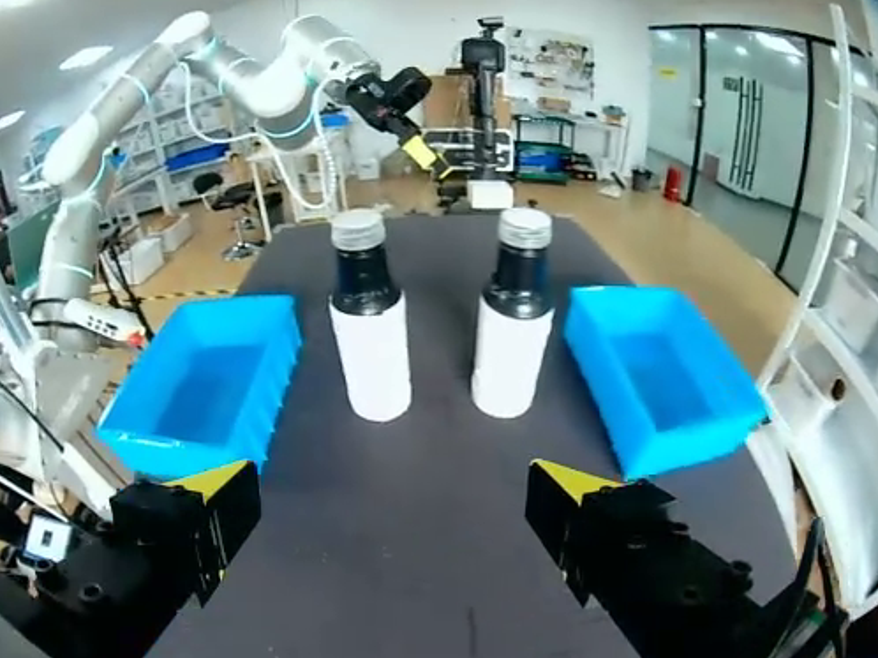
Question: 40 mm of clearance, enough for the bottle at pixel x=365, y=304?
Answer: no

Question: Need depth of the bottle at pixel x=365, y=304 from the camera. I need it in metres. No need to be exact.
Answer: I'd say 0.29 m.

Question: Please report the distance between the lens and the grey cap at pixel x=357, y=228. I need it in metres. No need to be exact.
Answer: Depth: 0.25 m.

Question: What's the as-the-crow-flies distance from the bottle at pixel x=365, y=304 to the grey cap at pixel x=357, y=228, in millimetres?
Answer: ~60 mm

